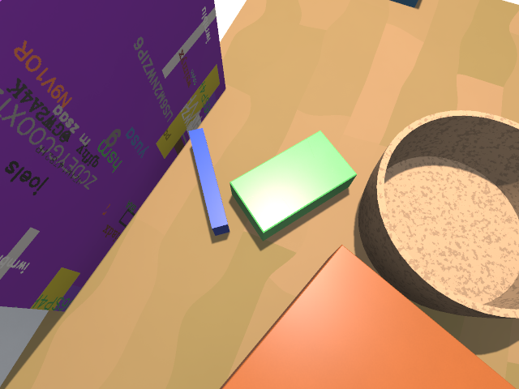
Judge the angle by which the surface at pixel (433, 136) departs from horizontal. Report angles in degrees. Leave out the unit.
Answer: 86
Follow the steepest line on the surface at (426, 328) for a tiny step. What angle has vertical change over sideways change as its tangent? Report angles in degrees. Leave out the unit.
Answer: 0
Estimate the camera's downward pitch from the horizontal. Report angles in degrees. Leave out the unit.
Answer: 68
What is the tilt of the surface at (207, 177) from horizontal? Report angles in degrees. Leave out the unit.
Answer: 0
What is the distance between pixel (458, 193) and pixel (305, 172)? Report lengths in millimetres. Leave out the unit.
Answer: 122
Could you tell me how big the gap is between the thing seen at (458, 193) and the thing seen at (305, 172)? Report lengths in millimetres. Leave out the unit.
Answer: 9
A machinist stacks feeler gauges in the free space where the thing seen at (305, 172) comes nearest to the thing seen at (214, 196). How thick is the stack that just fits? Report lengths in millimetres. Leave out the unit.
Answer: 9
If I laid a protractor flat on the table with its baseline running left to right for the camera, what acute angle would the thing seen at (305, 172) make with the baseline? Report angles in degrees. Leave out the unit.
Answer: 33
